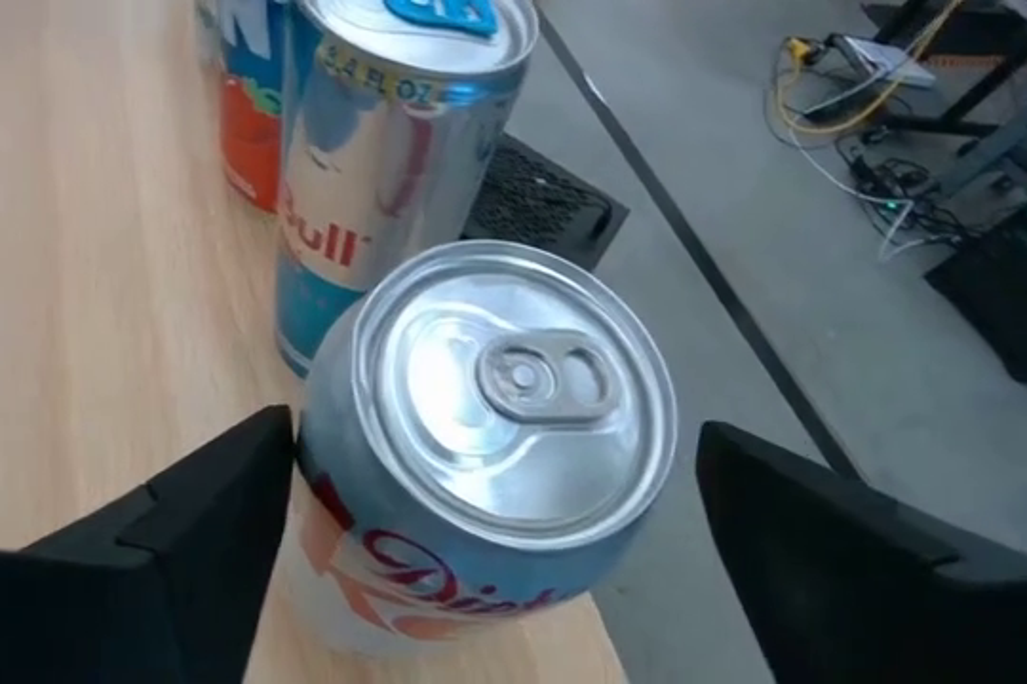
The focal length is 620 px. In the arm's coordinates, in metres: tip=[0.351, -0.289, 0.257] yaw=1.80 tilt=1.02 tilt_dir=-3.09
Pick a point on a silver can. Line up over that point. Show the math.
Silver can: pixel (480, 456)
Spot straight below the gripper: (508, 449)
Gap right in the image ≈ -0.012 m
Gap up in the image ≈ -0.013 m
Image right, in the arm's axes = (cos(yaw), sin(yaw)) = (cos(1.80), sin(1.80)) = (-0.227, 0.974)
Image up, in the arm's axes = (-sin(yaw), cos(yaw)) = (-0.974, -0.227)
Move = gap right * image right + gap up * image up = -0.012 * (-0.227, 0.974) + (-0.013) * (-0.974, -0.227) = (0.015, -0.009) m
Goal = tip + move = (0.351, -0.289) + (0.015, -0.009) = (0.366, -0.298) m
Length of the move = sqrt(0.015^2 + (-0.009)^2) = 0.017 m
Already lined up (within 0.02 m)? 0.017 < 0.02, so yes
